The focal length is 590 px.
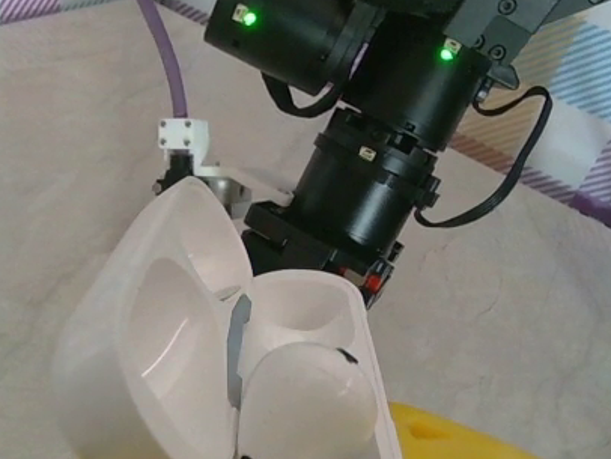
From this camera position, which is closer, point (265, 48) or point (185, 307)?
point (185, 307)

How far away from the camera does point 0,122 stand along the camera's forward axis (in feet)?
1.655

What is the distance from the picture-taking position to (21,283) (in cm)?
37.9

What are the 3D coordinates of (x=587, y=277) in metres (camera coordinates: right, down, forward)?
(0.260, 0.044, 0.545)

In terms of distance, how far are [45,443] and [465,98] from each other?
0.270 metres

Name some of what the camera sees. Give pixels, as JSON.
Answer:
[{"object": "white charging case", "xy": [151, 366]}]

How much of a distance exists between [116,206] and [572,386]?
36.7cm

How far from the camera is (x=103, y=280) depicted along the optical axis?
62 mm

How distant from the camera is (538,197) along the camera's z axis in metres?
0.639

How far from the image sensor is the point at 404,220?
0.927ft

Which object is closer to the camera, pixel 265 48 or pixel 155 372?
pixel 155 372

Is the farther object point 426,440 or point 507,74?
point 507,74

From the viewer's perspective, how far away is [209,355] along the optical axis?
73mm

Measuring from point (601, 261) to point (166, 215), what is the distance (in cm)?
58.4

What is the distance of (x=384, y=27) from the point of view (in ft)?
0.873

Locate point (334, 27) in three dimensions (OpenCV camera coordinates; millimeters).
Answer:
(13, -86, 250)

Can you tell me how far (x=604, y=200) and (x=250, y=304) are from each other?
708mm

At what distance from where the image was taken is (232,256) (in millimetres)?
98
